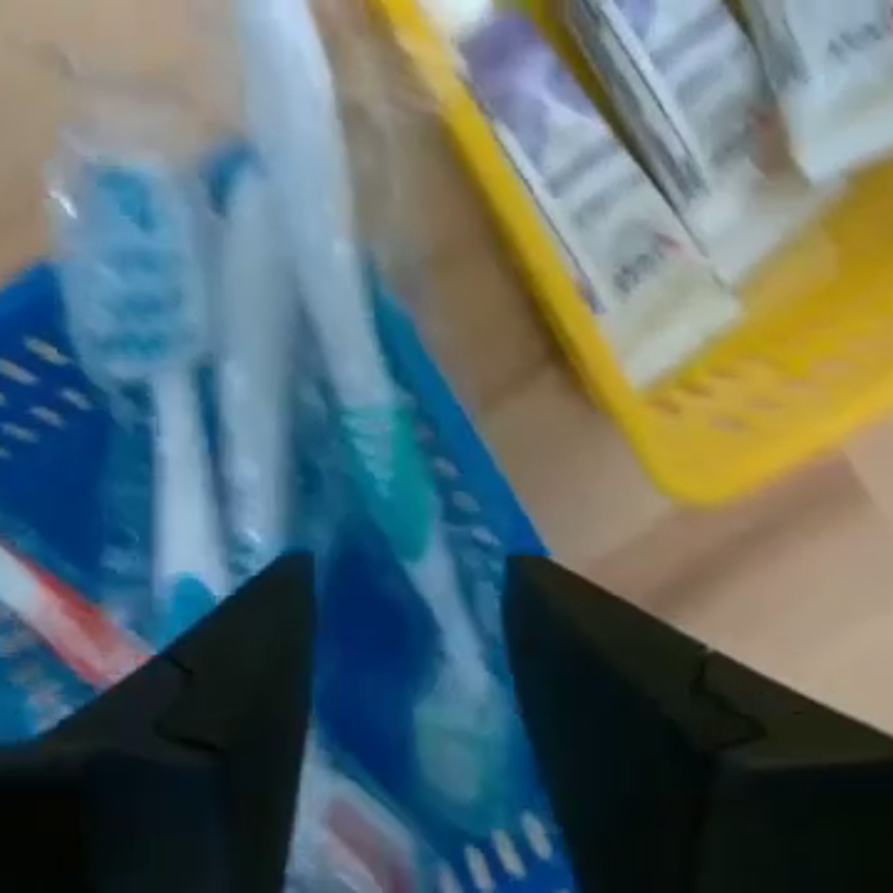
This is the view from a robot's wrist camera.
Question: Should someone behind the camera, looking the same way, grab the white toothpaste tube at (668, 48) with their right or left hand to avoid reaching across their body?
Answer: right

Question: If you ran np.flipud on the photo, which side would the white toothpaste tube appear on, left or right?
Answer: right

